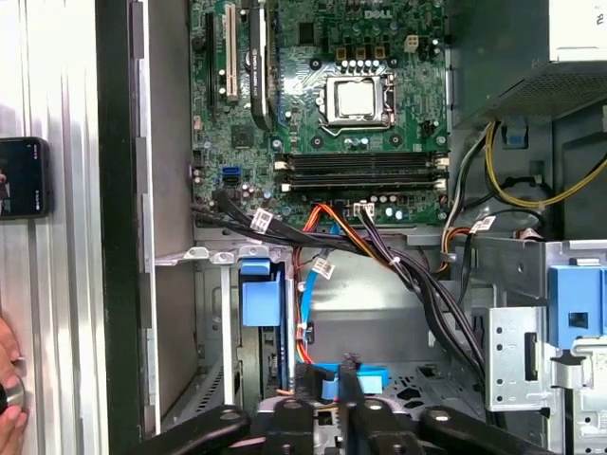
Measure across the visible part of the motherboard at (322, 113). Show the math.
Real size ≈ 24.1 cm
Edge pixels: (193, 113), (445, 113)
Size in pixels = 445 - 193 = 252 px
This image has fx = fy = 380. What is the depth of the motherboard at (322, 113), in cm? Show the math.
Distance = focal length · real size / size in pixels = 380 · 24.1 / 252 = 36.3 cm
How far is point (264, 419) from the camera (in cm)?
11.0
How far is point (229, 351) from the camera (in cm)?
22.4
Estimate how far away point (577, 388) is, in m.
0.214
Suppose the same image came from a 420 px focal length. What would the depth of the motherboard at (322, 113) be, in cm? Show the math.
Distance = focal length · real size / size in pixels = 420 · 24.1 / 252 = 40.2 cm
